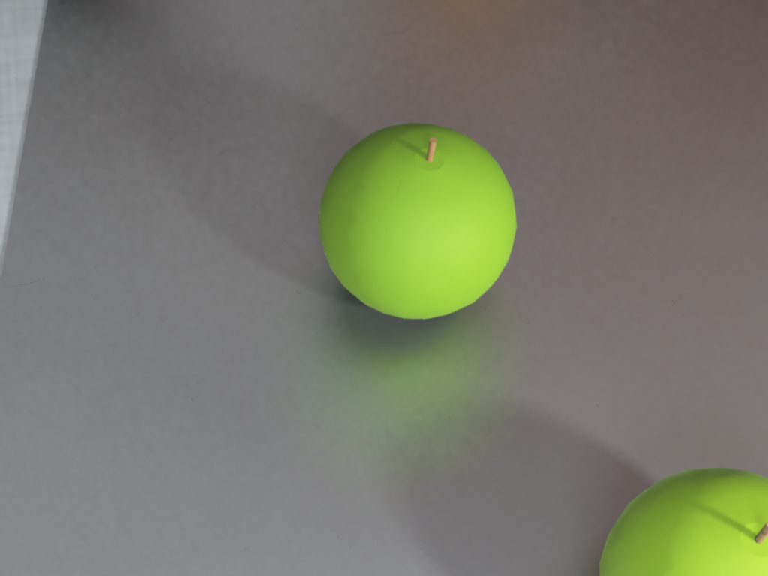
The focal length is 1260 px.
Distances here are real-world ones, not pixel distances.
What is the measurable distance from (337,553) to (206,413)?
72 millimetres

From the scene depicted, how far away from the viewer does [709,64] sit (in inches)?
23.74

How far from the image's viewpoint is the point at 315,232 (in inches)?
20.30

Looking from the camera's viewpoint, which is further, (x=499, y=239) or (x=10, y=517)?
(x=499, y=239)

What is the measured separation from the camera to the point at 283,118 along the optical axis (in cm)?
55.2

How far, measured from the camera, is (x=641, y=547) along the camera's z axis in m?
0.382

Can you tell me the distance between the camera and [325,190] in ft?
1.542

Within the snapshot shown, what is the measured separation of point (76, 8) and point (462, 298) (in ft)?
0.808

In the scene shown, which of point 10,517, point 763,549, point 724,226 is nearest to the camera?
point 763,549

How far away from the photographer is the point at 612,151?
0.562 m

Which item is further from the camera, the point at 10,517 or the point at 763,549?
the point at 10,517

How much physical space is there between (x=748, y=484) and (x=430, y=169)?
154mm

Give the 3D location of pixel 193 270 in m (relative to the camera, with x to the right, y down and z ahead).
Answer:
(-0.076, -0.007, 0.498)

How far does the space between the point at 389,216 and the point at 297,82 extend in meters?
0.145

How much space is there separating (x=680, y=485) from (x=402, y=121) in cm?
23.1

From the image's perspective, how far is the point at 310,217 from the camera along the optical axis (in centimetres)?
52.0

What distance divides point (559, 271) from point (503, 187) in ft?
0.221

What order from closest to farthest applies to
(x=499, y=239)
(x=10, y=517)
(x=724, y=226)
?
(x=10, y=517), (x=499, y=239), (x=724, y=226)

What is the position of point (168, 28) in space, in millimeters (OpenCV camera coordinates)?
(-99, -120, 579)

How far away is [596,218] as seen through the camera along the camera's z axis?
53.7 centimetres

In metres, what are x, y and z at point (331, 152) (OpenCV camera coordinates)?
(-0.023, -0.059, 0.543)

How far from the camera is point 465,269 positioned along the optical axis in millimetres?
452
